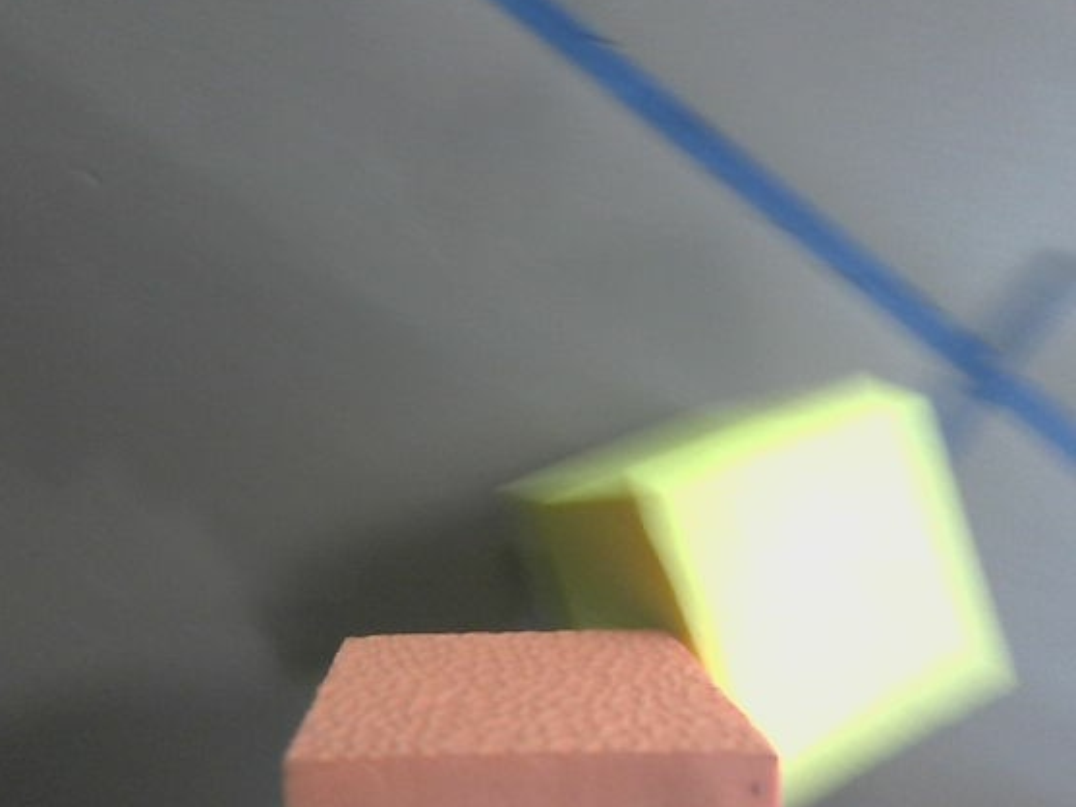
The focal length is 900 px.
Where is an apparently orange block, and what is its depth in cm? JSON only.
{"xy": [524, 765], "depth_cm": 11.3}
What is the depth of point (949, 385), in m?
0.24
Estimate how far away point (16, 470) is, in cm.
21.0
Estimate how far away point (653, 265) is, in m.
0.23
